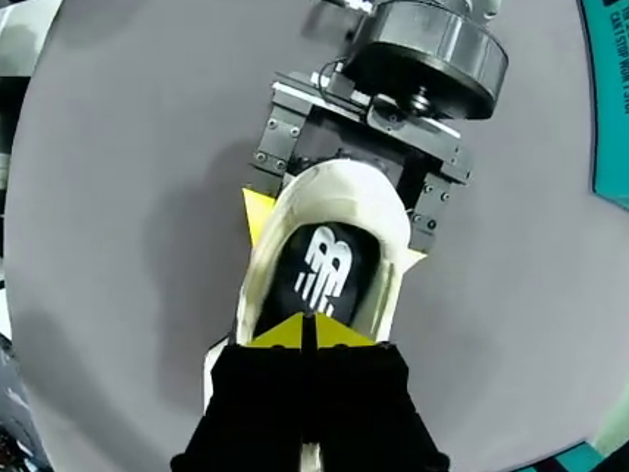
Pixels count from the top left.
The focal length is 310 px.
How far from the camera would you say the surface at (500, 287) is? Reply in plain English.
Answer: 24.3 cm or so.
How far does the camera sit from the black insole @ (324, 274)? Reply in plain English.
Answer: Estimated at 19.1 cm.
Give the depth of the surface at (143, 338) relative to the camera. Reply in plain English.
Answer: Estimated at 23.5 cm.
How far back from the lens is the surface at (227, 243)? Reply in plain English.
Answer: 22.7 cm.
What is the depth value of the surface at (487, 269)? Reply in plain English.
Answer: It's 24.0 cm away.
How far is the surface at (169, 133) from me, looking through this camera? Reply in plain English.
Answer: The depth is 21.3 cm.
